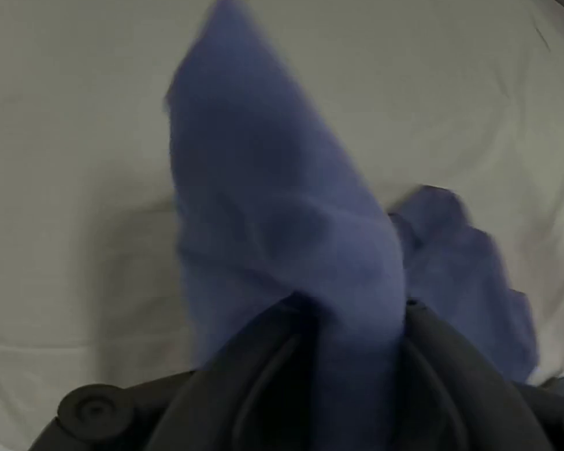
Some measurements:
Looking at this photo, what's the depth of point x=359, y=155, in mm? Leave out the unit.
292
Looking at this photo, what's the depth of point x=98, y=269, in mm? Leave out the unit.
220
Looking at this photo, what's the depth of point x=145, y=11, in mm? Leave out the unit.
307
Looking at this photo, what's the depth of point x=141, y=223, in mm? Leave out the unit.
237
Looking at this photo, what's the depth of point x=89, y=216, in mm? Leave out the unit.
230
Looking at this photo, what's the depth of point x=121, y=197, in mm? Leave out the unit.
239
